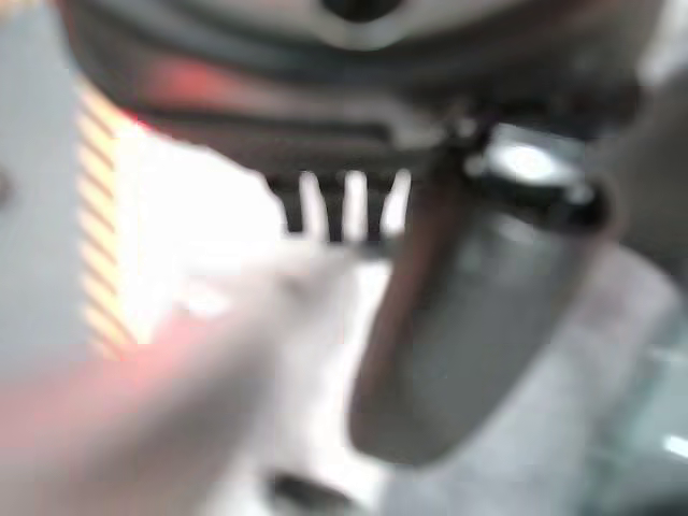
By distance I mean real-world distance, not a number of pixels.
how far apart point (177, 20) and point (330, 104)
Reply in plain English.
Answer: roughly 4cm
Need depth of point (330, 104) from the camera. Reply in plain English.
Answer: The depth is 5cm.
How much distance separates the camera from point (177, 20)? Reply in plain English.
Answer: I'd say 6cm.
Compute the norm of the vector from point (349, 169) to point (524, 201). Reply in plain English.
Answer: Straight line: 4cm.
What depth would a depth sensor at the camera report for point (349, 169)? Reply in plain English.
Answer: The camera is 7cm from point (349, 169).
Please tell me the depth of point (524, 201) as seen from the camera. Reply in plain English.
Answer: 7cm or so.
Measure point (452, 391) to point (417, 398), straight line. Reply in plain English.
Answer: Roughly 1cm in a straight line.
